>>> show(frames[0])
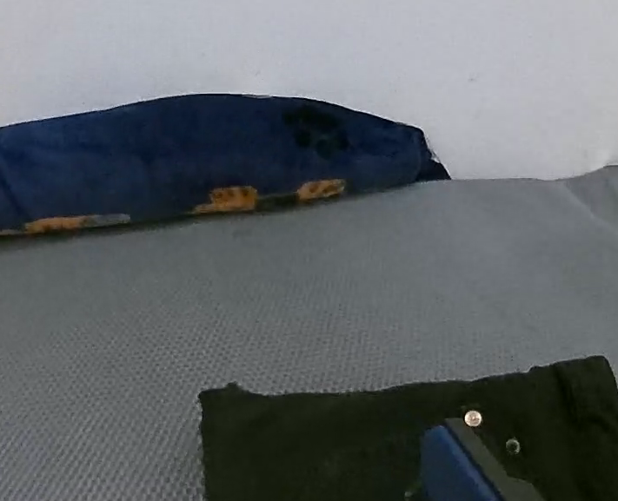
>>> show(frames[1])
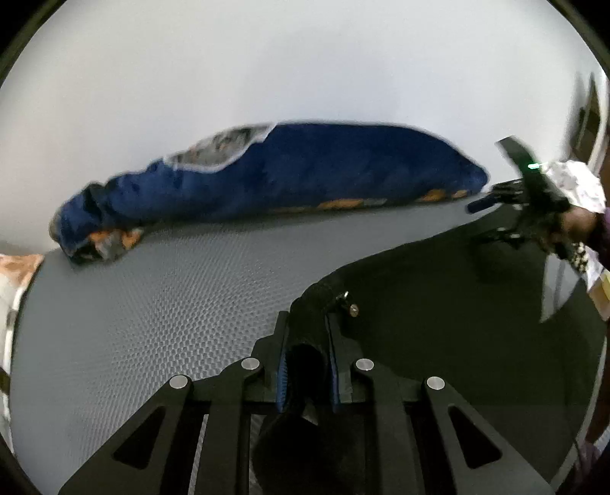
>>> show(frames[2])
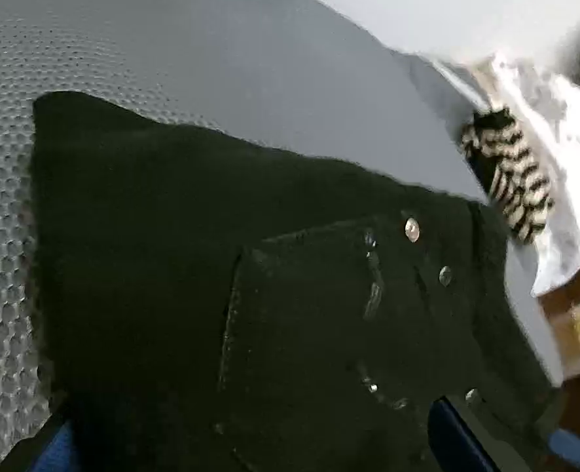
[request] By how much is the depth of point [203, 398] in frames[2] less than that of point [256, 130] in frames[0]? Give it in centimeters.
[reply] 44.5
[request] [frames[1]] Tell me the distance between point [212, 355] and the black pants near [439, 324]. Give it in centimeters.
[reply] 19.4
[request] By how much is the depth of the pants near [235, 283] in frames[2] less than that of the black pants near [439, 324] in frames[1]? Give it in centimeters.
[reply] 5.8
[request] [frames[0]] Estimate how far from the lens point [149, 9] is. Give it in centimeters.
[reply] 52.1
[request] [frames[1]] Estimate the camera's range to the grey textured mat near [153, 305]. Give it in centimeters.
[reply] 19.0
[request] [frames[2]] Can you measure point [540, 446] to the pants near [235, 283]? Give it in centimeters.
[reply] 19.7
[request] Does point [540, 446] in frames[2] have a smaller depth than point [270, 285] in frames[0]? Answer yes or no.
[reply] Yes
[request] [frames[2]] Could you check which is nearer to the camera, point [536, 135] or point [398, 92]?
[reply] point [398, 92]
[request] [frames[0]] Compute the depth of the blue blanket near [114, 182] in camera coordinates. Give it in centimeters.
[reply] 49.6
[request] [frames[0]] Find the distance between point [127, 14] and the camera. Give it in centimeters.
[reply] 51.6
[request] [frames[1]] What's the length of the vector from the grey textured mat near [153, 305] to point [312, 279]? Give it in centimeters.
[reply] 16.2
